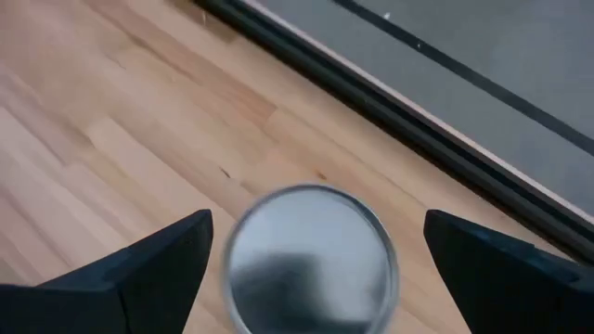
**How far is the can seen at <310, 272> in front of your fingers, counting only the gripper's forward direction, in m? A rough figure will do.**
0.08

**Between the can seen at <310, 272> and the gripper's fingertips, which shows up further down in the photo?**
the can seen at <310, 272>

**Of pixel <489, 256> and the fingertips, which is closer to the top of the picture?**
the fingertips

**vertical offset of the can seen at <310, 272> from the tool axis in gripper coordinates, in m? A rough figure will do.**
0.09 down

